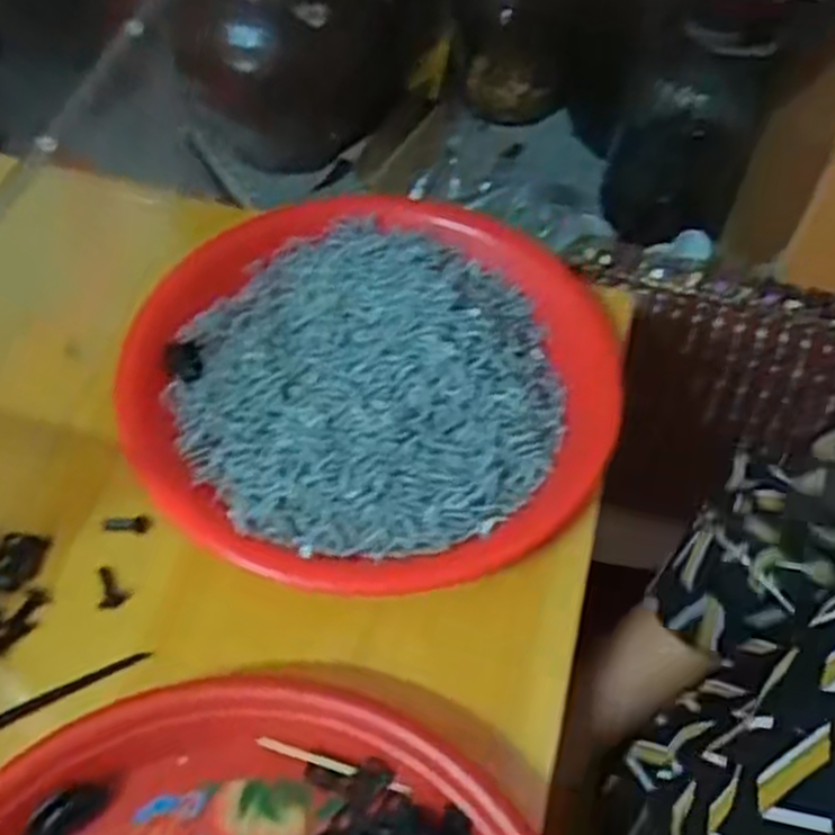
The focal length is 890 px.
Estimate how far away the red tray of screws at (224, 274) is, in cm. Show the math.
Endpoints: (113, 396), (621, 396)
Real size ≈ 24.0 cm
Apparent size = 621 - 113 = 508 px
Depth = focal length · real size / apparent size = 890 · 24.0 / 508 = 42.0 cm
